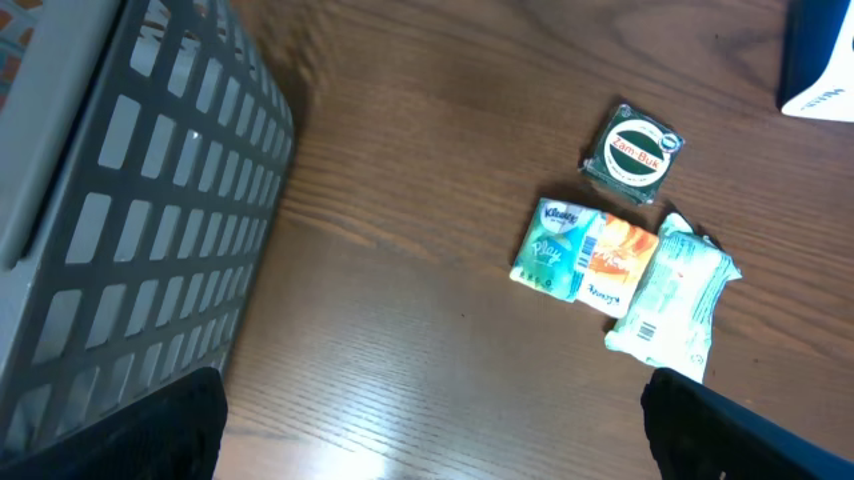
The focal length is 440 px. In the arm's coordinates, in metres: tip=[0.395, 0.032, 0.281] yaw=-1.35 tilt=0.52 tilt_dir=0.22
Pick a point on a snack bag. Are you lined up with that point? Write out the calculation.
Snack bag: at (627, 244)
Where the gripper would land: (428, 300)
Offset right in the picture ~ 0.161 m
Offset up in the picture ~ 0.048 m
Picture right, in the arm's axes = (cos(yaw), sin(yaw)) = (cos(-1.35), sin(-1.35)) = (0.219, -0.976)
Picture up, in the arm's axes = (-sin(yaw), cos(yaw)) = (0.976, 0.219)
Move = offset right * picture right + offset up * picture up = 0.161 * (0.219, -0.976) + 0.048 * (0.976, 0.219) = (0.082, -0.147) m
Target = tip + move = (0.395, 0.032) + (0.082, -0.147) = (0.477, -0.115) m
Distance to move = sqrt(0.082**2 + (-0.147)**2) = 0.168 m
Lined up (within 0.02 m)? 0.168 >= 0.02, so no
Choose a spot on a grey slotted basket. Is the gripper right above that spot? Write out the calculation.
Grey slotted basket: at (126, 287)
Where the gripper would land: (428, 300)
Offset right in the picture ~ -0.132 m
Offset up in the picture ~ 0.018 m
Picture right, in the arm's axes = (cos(yaw), sin(yaw)) = (cos(-1.35), sin(-1.35)) = (0.219, -0.976)
Picture up, in the arm's axes = (-sin(yaw), cos(yaw)) = (0.976, 0.219)
Move = offset right * picture right + offset up * picture up = -0.132 * (0.219, -0.976) + 0.018 * (0.976, 0.219) = (-0.011, 0.133) m
Target = tip + move = (0.395, 0.032) + (-0.011, 0.133) = (0.384, 0.165) m
Distance to move = sqrt((-0.011)**2 + 0.133**2) = 0.133 m
Lined up (within 0.02 m)? 0.133 >= 0.02, so no
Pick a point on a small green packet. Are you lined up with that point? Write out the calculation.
Small green packet: at (565, 228)
Where the gripper would land: (428, 300)
Offset right in the picture ~ 0.108 m
Offset up in the picture ~ 0.060 m
Picture right, in the arm's axes = (cos(yaw), sin(yaw)) = (cos(-1.35), sin(-1.35)) = (0.219, -0.976)
Picture up, in the arm's axes = (-sin(yaw), cos(yaw)) = (0.976, 0.219)
Move = offset right * picture right + offset up * picture up = 0.108 * (0.219, -0.976) + 0.060 * (0.976, 0.219) = (0.082, -0.092) m
Target = tip + move = (0.395, 0.032) + (0.082, -0.092) = (0.477, -0.060) m
Distance to move = sqrt(0.082**2 + (-0.092)**2) = 0.123 m
Lined up (within 0.02 m)? 0.123 >= 0.02, so no
